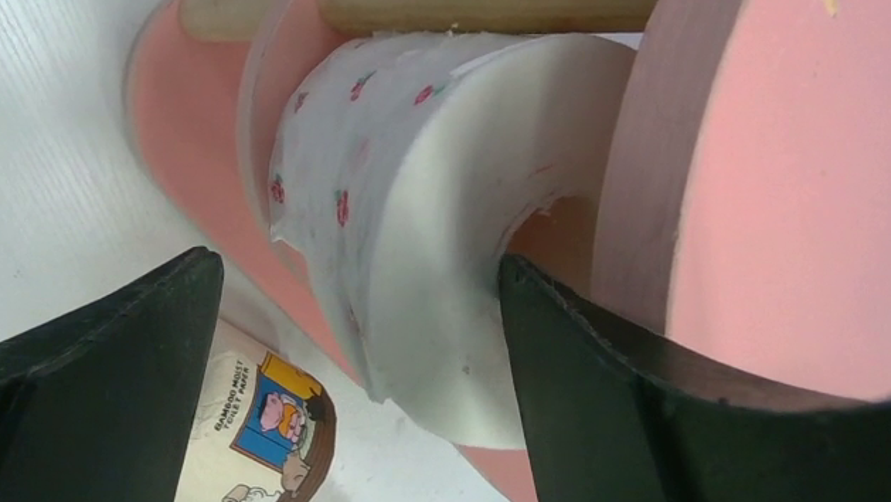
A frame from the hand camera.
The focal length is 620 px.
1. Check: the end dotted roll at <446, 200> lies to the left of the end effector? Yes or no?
no
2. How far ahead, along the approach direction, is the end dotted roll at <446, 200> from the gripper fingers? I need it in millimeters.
6
